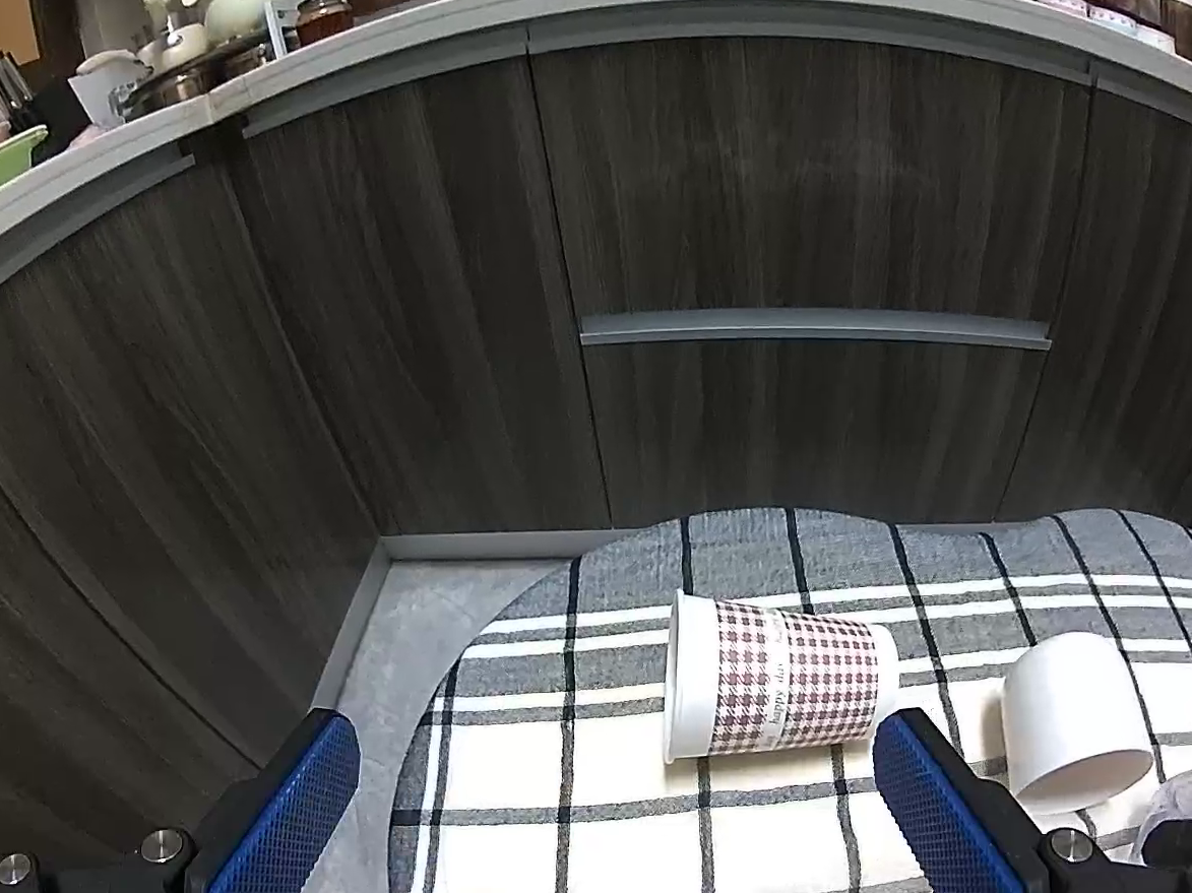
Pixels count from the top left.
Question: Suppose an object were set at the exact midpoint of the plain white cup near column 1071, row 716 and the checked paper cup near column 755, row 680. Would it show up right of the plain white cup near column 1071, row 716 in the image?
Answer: no

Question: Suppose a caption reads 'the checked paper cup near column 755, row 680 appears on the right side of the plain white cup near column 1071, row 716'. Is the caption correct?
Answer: no

